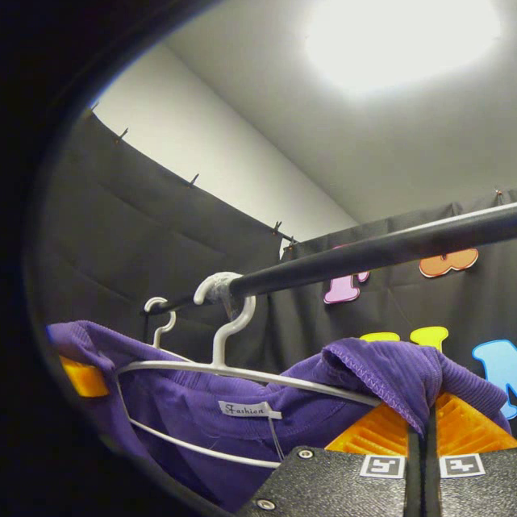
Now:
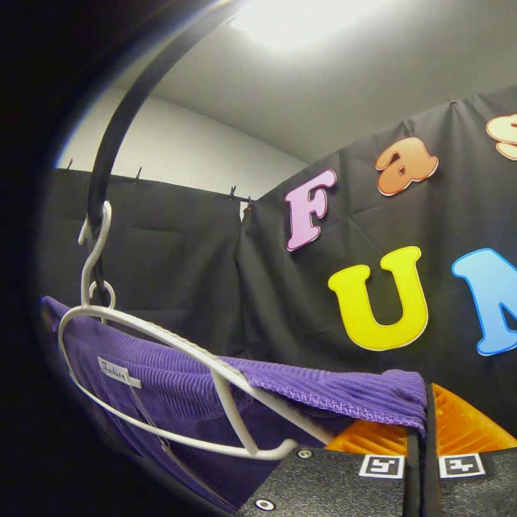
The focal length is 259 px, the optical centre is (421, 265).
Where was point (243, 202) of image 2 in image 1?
[285, 239]
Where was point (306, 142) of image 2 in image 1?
[350, 188]
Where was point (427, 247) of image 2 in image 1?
[454, 329]
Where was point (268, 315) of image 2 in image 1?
[289, 354]
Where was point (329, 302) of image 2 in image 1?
hidden
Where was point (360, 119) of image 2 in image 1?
[406, 182]
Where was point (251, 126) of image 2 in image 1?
[304, 161]
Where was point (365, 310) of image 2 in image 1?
hidden
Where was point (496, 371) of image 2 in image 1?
hidden
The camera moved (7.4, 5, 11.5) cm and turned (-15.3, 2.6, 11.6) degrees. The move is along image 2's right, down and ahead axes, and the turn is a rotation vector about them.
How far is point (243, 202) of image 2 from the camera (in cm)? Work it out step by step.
In image 1: (285, 239)
Lens distortion: too large to triangulate
Depth by eye ~ 112.4 cm
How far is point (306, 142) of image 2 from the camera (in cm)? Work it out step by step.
In image 1: (350, 188)
Lens distortion: too large to triangulate
Depth by eye ~ 226.2 cm
